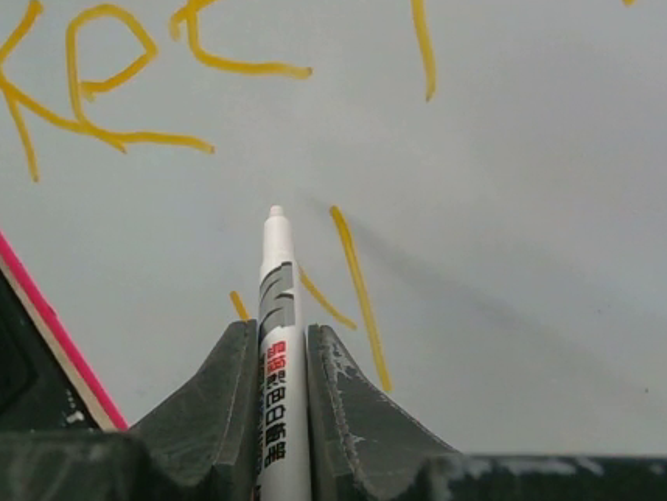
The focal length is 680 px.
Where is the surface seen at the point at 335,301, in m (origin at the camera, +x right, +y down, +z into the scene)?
(0.000, 0.019, 0.257)

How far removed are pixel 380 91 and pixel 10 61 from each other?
119mm

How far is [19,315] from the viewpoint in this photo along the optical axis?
437 mm

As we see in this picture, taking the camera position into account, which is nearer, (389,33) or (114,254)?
(389,33)

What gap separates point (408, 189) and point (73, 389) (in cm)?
28.4

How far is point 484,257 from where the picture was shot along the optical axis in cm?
24.4

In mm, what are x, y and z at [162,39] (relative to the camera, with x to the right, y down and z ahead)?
(-53, -65, 204)

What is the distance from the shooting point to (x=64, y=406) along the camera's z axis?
40.8cm

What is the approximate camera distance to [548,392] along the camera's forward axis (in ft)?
0.906

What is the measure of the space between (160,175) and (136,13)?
0.181ft

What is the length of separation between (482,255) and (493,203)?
2.2cm

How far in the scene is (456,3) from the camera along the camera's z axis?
0.196 meters

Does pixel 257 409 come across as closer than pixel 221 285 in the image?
Yes

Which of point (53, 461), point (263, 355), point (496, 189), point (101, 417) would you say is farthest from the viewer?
point (101, 417)

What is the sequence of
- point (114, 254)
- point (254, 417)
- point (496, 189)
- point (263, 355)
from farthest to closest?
point (114, 254), point (496, 189), point (263, 355), point (254, 417)

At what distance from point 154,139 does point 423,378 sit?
14.1 cm

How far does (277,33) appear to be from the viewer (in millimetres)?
202

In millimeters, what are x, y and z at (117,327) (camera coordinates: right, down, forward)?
(-87, 31, 268)

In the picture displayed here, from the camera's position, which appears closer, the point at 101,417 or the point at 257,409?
the point at 257,409

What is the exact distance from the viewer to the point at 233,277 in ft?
0.829

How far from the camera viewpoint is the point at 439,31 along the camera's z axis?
0.658 ft

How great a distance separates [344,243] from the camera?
24.3 centimetres

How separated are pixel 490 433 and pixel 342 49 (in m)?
0.173
